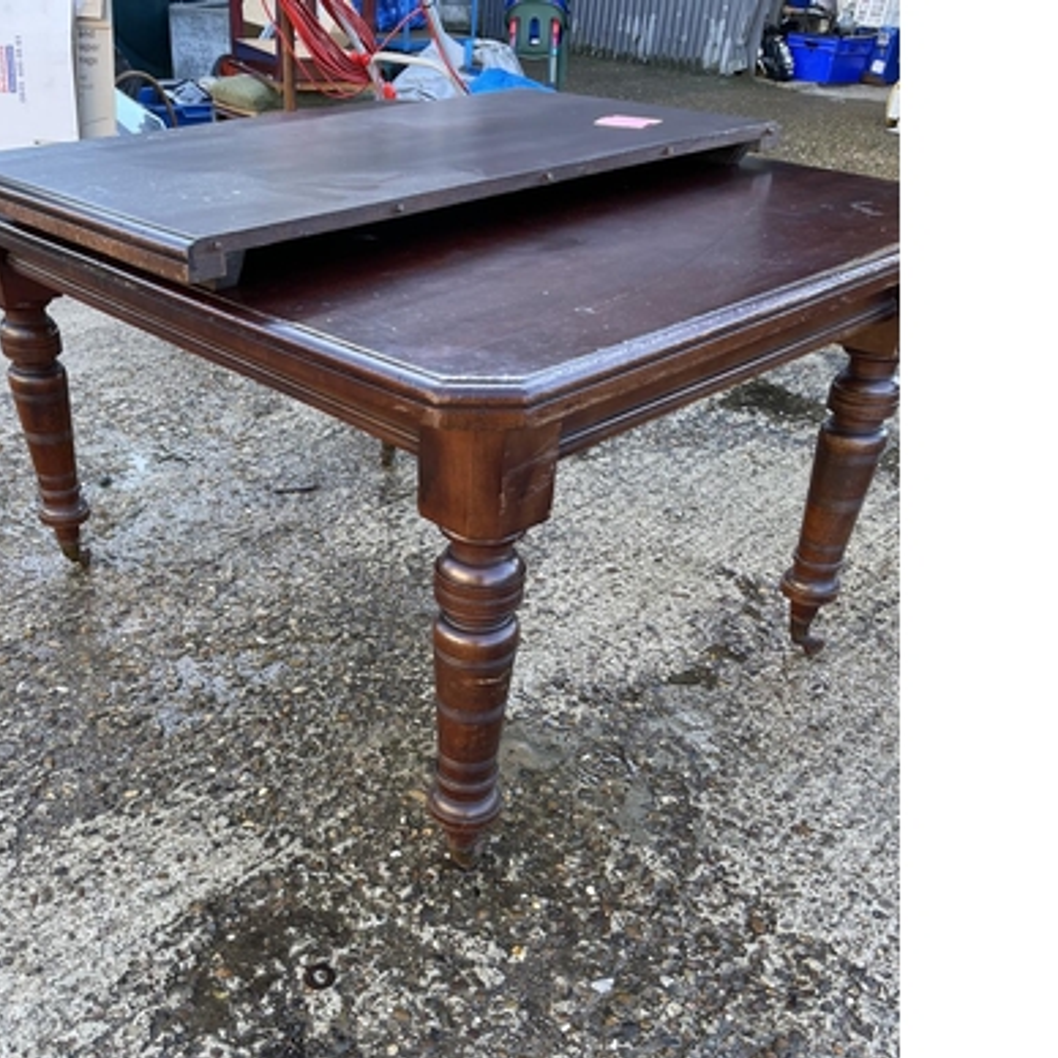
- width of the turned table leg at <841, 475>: 0.11 meters
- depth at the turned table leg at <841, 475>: 3.16 meters
